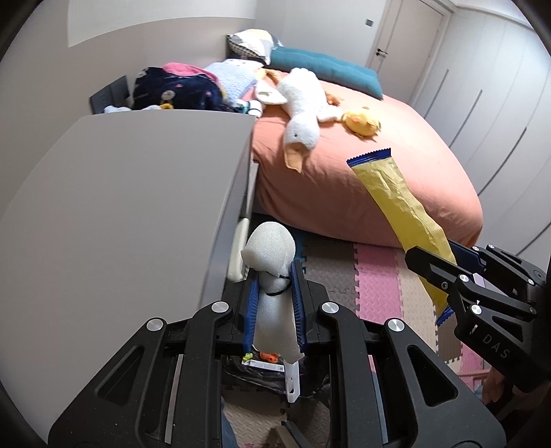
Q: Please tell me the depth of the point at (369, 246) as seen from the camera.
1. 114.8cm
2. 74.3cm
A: 1
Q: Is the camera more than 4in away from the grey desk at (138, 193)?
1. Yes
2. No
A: 1
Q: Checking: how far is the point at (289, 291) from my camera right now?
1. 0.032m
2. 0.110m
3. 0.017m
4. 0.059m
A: 2
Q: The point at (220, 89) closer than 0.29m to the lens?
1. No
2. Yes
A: 1
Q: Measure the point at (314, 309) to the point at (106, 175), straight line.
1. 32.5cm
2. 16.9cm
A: 1
